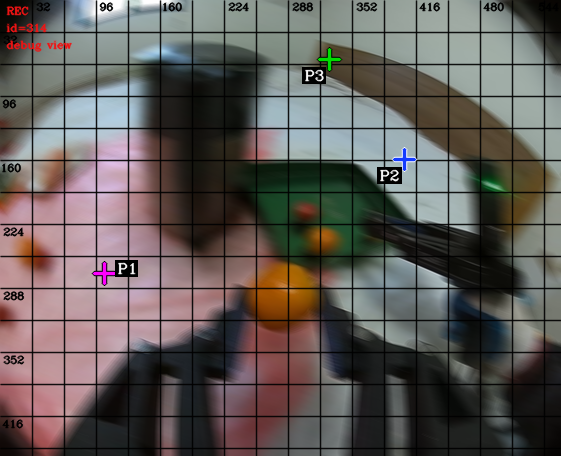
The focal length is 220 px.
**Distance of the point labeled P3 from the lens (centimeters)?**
124.2

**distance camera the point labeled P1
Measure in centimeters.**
18.4

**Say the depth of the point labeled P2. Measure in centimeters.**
65.5

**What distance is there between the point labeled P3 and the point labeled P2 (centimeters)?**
126.7

